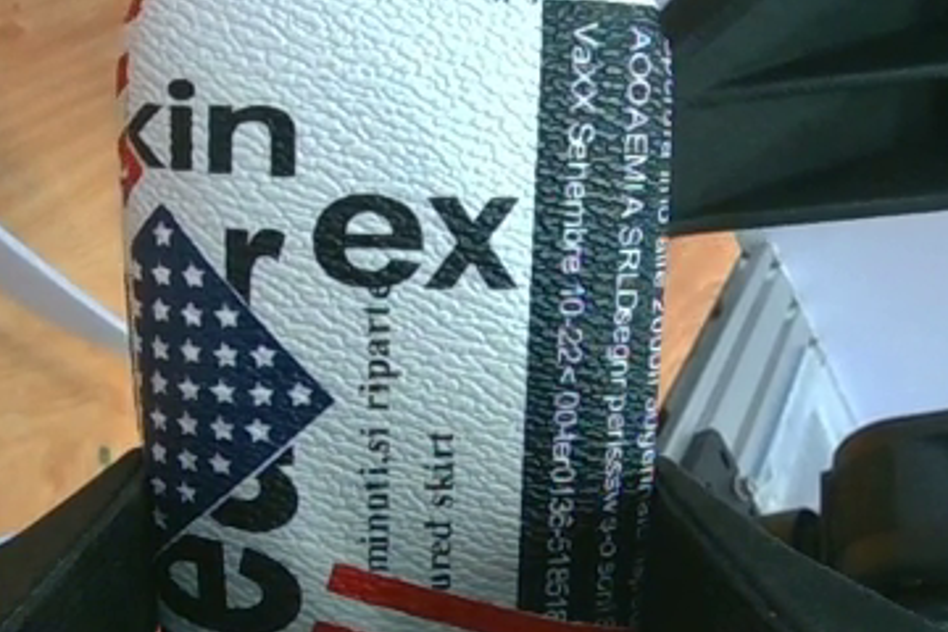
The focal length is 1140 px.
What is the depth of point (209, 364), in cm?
12.4
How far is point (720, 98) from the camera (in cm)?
16.3
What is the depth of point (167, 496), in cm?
12.9
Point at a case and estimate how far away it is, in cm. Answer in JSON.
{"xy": [391, 301], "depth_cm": 11.8}
